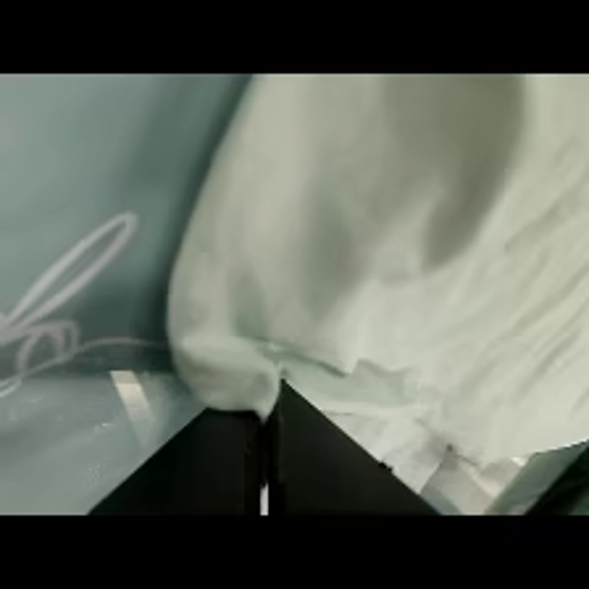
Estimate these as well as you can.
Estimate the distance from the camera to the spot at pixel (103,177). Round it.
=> approx. 11 cm
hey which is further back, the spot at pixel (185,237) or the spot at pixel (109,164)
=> the spot at pixel (185,237)
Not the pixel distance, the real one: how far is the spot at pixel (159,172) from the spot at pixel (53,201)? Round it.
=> approx. 2 cm
